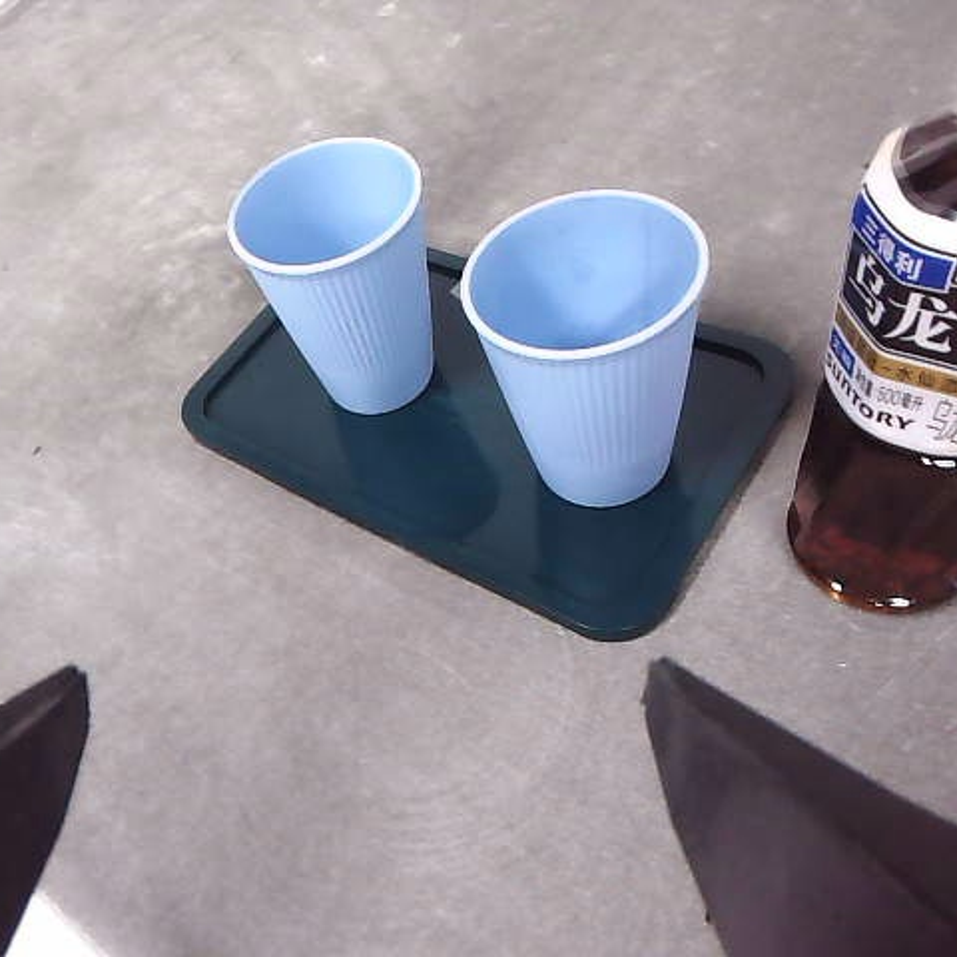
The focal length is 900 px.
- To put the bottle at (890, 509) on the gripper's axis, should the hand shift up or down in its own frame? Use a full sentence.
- In the gripper's own frame, the vertical direction toward the bottle at (890, 509) is down.
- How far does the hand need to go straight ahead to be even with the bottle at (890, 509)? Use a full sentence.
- Projected onto the approach axis, the distance from the fingertips to the bottle at (890, 509) comes to 15.5 centimetres.
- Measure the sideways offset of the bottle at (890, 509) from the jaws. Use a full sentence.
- Measured left/right from the fingertips, the bottle at (890, 509) sits 16.3 centimetres right.
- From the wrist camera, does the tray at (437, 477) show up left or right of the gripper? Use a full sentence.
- The tray lies to the gripper's right.
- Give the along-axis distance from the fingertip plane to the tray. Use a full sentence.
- Along the tool axis, the tray sits beyond the tool tip by 27.5 centimetres.
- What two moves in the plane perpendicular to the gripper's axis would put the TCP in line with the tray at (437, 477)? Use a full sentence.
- To center the tray at (437, 477) on the tool axis, the gripper moves 3.2 centimetres right and 7.6 centimetres down.
